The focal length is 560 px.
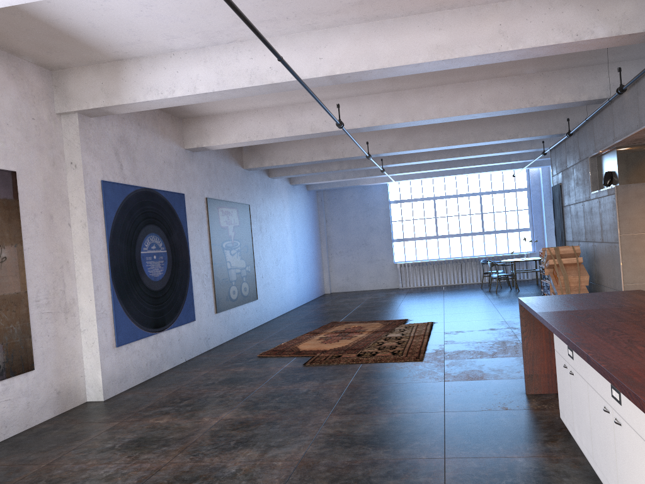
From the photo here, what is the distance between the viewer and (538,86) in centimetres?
840

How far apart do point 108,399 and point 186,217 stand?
3488mm

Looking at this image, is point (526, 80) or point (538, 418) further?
point (526, 80)

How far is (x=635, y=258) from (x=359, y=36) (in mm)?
4944

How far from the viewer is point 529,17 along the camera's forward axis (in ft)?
18.6

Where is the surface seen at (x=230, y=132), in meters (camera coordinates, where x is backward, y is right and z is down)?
(-9.26, -1.93, -2.02)

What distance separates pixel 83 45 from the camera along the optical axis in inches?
232

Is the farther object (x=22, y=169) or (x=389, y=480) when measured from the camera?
(x=22, y=169)

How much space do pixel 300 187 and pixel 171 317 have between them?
9127 mm

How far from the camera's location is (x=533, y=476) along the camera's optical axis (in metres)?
3.69

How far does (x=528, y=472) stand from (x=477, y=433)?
0.84 meters

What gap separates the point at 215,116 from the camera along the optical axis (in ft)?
30.5

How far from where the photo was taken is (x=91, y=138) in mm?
6897

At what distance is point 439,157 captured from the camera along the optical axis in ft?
43.5

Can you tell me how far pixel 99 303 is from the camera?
6.79 meters

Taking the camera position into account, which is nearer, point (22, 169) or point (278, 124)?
point (22, 169)

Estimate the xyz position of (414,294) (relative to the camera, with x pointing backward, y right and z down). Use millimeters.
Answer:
(-16398, 1997, 1188)

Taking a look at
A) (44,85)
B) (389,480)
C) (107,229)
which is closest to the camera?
(389,480)

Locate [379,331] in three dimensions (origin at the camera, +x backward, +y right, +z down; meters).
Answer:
(-9.92, 0.59, 1.38)

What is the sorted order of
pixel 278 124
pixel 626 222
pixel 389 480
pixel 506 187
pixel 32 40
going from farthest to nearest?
pixel 506 187 → pixel 278 124 → pixel 626 222 → pixel 32 40 → pixel 389 480

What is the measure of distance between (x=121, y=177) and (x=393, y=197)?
12.6 m

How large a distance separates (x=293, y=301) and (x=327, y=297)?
2.77m

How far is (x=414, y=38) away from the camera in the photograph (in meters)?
5.86
